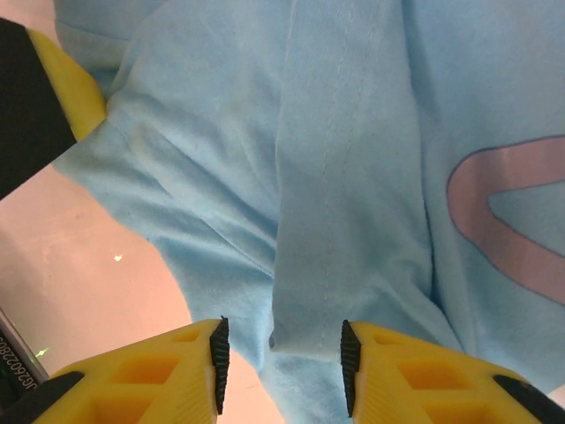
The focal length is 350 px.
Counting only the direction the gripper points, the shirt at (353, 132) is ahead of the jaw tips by 3.3 centimetres.
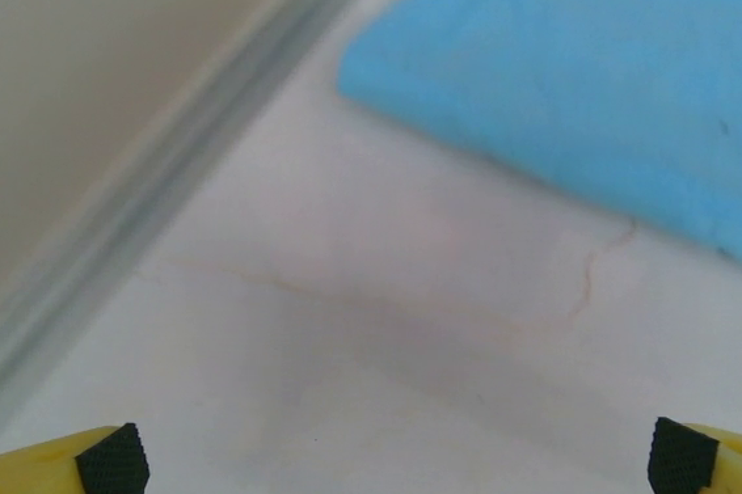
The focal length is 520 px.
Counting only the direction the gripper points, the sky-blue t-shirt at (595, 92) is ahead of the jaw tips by 18.7 centimetres.
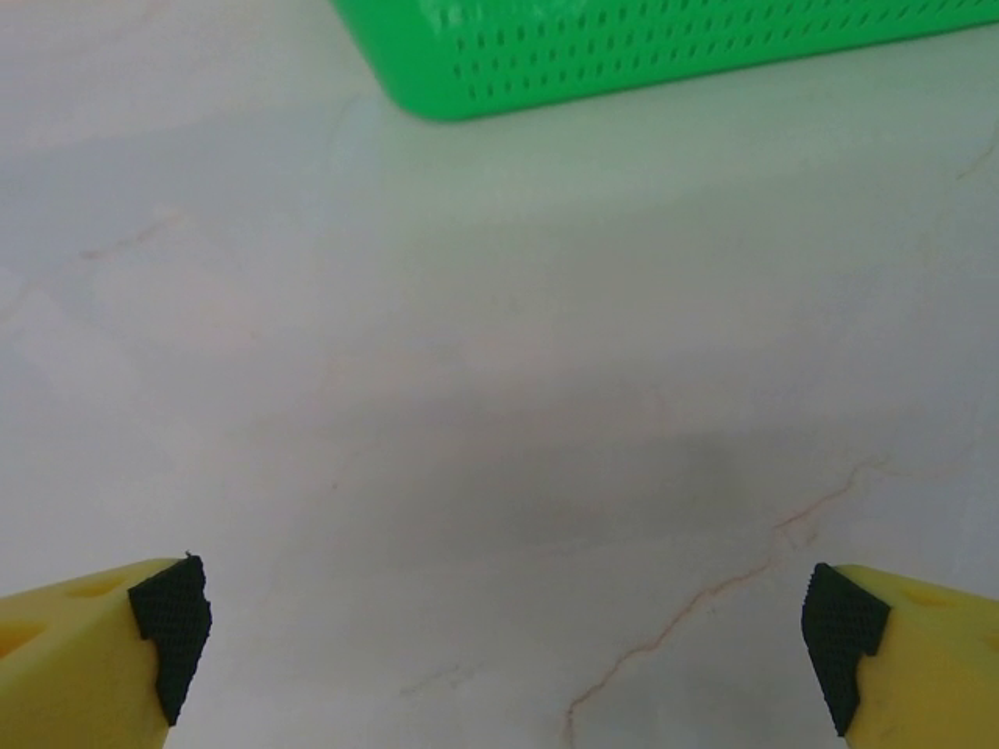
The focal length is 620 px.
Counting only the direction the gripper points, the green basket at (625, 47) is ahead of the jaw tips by 19.6 centimetres.
